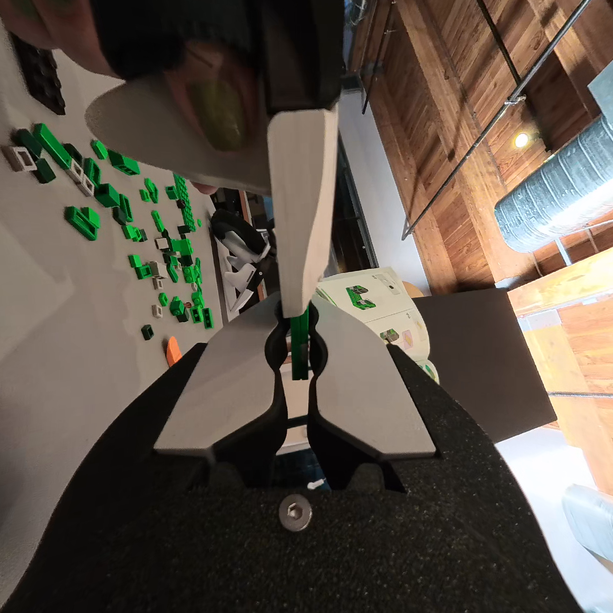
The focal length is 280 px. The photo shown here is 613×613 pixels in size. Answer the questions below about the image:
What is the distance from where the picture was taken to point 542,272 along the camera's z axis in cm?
287.4

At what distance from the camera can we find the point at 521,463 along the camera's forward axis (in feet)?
8.20

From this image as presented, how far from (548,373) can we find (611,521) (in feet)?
3.70

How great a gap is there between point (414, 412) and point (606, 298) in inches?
129.78

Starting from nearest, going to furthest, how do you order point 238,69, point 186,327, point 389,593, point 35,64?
point 389,593 < point 238,69 < point 35,64 < point 186,327

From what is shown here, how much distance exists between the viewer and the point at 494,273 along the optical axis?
2.98 meters

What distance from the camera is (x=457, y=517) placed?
0.05m

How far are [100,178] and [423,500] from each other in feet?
0.67

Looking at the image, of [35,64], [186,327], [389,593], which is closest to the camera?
[389,593]

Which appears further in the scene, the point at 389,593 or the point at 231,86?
the point at 231,86

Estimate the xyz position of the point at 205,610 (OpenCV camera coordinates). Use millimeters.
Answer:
(-14, 42, 37)

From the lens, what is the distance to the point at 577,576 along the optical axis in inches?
87.31

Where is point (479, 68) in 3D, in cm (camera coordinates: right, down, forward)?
(186.3, -256.9, 323.0)

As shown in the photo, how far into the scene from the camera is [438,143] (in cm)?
403.6

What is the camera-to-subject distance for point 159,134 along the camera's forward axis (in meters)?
0.07

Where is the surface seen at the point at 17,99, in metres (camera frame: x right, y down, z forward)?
(-0.116, -0.083, 0.112)

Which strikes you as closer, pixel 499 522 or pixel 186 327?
pixel 499 522

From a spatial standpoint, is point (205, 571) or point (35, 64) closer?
point (205, 571)

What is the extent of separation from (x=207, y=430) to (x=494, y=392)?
0.61 meters

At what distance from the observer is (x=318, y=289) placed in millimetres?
440

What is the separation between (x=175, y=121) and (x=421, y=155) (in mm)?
5213

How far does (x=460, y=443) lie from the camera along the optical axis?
6.5cm

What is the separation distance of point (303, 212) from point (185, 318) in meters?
0.20
